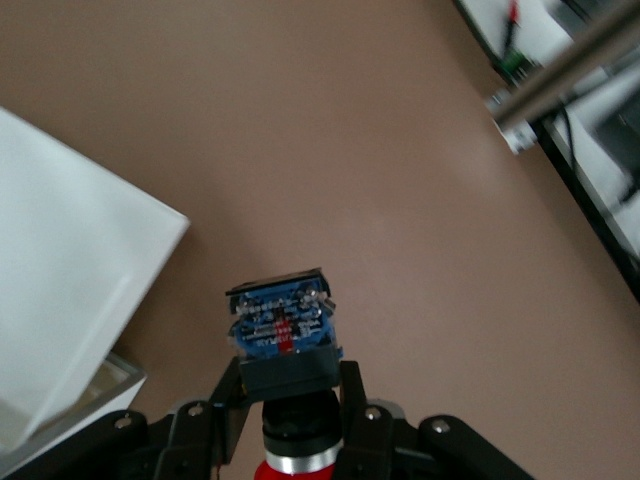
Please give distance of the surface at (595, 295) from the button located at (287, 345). 20.8 inches
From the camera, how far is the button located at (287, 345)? 5.1 inches
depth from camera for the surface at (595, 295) 19.9 inches
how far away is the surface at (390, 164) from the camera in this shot 20.1 inches
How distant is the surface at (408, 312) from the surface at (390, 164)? 7.7 inches
